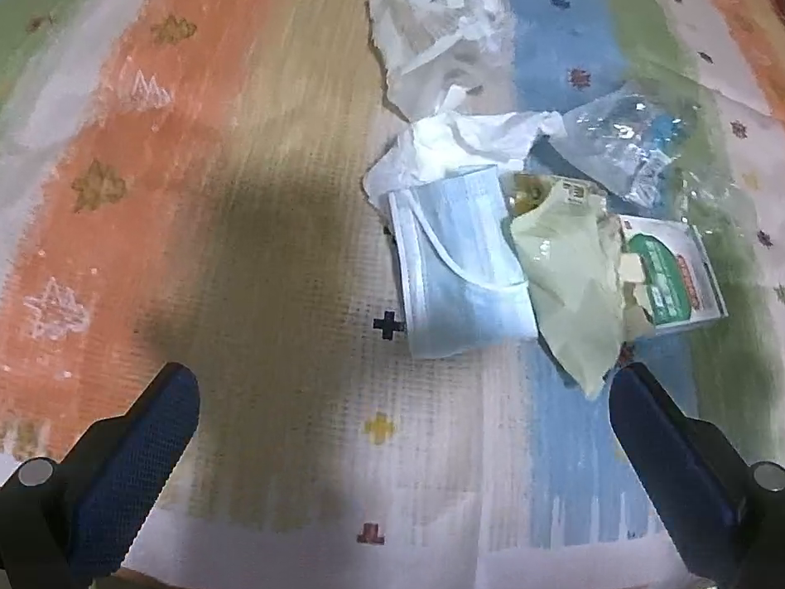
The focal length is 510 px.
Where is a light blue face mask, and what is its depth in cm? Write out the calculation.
Position in the image: (462, 277)
Edges: (440, 180), (475, 347)
Span in the image = sqrt((475 - 440)^2 + (347 - 180)^2) = 171 px
Real span: about 8.7 cm
Depth = focal length * real span / span in the image = 510 * 8.7 / 171 = 25.9 cm
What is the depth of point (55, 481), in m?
0.061
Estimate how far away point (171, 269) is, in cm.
26.5
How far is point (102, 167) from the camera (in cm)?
28.6
